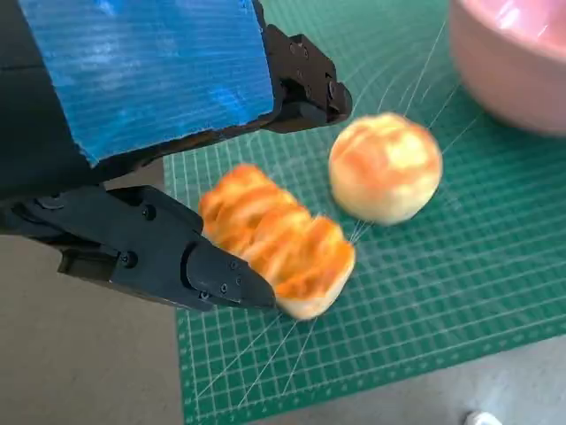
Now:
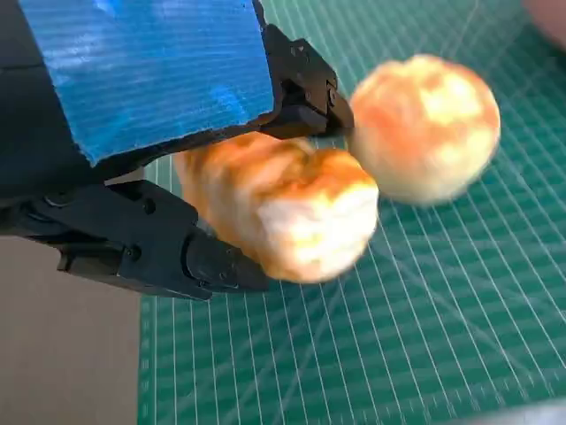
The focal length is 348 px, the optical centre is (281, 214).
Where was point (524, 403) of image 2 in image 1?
[459, 362]
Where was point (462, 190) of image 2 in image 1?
[418, 213]
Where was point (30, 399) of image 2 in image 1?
[90, 384]
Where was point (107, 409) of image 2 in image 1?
[155, 388]
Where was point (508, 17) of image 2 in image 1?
[450, 76]
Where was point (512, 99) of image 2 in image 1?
[453, 143]
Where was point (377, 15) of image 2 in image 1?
[350, 69]
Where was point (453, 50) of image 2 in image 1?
[410, 101]
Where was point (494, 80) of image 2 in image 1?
[440, 127]
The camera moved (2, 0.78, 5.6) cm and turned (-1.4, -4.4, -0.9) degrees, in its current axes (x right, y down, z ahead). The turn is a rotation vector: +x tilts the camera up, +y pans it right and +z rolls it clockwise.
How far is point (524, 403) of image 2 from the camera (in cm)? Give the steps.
Match in image 1: (459, 362)
Lens distortion: small
Without the rotation = (459, 362) rotated by (1.4, 4.4, 0.9) degrees = (490, 361)
Disparity in y = 361 - 403 = -42 px
Pixels from centre = 361 - 214 = 147 px
Depth = (focal length * move down - pixels from centre * move ahead) / disparity = (348 * 0.78 - 147 * 5.6) / (-42) = (271.44 - 823.2) / (-42) = -551.76 / (-42) = 13.1 cm
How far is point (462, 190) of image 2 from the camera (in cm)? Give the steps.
Match in image 1: (418, 213)
Lens distortion: small
Without the rotation = (418, 213) rotated by (1.4, 4.4, 0.9) degrees = (450, 207)
Disparity in y = 207 - 190 = 17 px
Pixels from centre = 207 - 214 = -7 px
Depth = (focal length * move down - pixels from centre * move ahead) / disparity = (348 * 0.78 - (-7) * 5.6) / 17 = (271.44 - (-39.2)) / 17 = 310.64 / 17 = 18.3 cm
